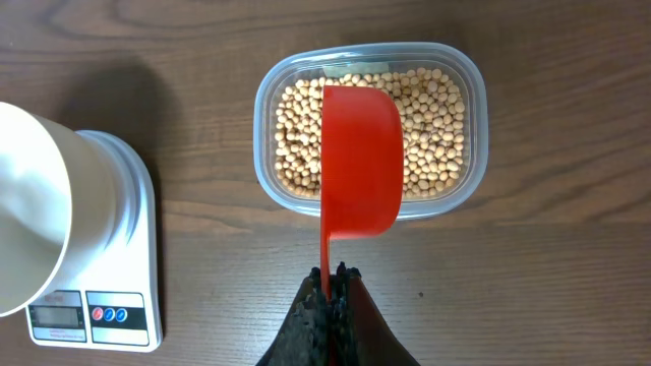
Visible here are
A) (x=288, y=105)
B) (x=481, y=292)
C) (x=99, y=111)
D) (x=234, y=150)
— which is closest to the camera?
(x=288, y=105)

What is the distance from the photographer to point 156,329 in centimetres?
32.0

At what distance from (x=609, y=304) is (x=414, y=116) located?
217mm

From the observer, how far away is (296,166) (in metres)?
0.249

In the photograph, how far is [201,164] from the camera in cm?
32.9

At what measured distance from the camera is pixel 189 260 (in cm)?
33.0

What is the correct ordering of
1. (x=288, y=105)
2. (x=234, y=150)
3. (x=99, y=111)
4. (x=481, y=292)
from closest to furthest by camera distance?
(x=288, y=105), (x=481, y=292), (x=234, y=150), (x=99, y=111)

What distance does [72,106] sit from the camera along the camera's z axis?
36.1 centimetres

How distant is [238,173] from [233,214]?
40mm

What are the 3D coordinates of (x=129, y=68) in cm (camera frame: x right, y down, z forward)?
(-20.4, -12.0, 34.7)

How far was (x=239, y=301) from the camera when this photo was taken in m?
0.319

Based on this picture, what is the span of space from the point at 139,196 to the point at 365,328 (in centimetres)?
31.1

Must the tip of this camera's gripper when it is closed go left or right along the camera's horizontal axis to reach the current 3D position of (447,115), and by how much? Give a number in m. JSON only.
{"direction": "right", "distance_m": 0.088}

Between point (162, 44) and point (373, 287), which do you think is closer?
point (373, 287)

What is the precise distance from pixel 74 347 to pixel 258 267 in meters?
0.215

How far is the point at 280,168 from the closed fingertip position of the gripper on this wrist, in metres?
0.163

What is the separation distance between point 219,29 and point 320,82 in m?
0.147

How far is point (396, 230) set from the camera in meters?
0.291

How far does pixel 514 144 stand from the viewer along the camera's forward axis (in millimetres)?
274

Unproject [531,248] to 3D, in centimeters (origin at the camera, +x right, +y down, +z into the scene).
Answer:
(17.2, 5.5, 27.0)

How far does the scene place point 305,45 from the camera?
1.018 ft

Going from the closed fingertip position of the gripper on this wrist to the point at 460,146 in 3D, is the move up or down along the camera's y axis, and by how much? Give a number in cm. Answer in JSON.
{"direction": "up", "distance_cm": 5.9}

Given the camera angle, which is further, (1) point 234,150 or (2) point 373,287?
(1) point 234,150

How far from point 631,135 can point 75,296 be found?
522 millimetres

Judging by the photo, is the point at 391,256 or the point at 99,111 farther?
the point at 99,111

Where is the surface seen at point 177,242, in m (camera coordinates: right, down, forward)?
(-0.147, 0.062, 0.333)

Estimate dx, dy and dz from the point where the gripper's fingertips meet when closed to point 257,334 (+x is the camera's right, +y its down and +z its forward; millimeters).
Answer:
(-61, 112, 219)
